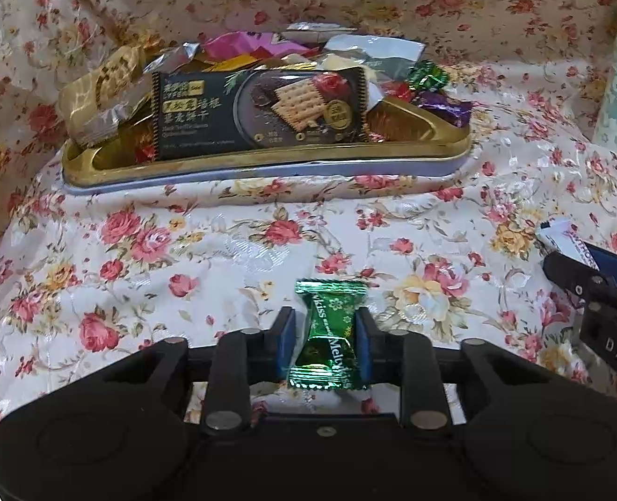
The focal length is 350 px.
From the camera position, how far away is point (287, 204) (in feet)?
0.713

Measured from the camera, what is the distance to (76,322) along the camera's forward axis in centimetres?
16.2

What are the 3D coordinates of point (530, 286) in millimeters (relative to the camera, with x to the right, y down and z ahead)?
(134, 23, 180)

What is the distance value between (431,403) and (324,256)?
13.4cm

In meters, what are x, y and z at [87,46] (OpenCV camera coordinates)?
(-0.220, -0.194, 0.246)

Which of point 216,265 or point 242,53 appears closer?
point 216,265

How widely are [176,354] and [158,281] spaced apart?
103 mm

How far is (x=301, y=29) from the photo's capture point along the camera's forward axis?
0.260 m

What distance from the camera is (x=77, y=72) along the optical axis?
242mm

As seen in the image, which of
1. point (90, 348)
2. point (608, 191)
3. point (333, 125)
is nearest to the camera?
point (90, 348)

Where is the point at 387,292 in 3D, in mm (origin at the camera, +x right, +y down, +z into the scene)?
(42, 22, 181)

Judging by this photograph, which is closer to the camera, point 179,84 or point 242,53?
point 179,84

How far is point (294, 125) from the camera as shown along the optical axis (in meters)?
0.202

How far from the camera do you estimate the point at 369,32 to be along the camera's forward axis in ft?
1.041

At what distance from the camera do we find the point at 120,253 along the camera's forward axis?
192 mm

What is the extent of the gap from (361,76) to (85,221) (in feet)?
0.702

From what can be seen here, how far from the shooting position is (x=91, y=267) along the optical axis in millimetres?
185

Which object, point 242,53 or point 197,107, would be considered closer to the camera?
point 197,107

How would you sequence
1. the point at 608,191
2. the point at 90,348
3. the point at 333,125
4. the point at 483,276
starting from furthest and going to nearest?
the point at 608,191 > the point at 333,125 > the point at 483,276 > the point at 90,348

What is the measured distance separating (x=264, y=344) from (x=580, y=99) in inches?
18.61

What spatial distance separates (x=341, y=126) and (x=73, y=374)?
0.214 metres

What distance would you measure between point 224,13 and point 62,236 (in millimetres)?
267

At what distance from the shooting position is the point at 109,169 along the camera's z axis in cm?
20.3
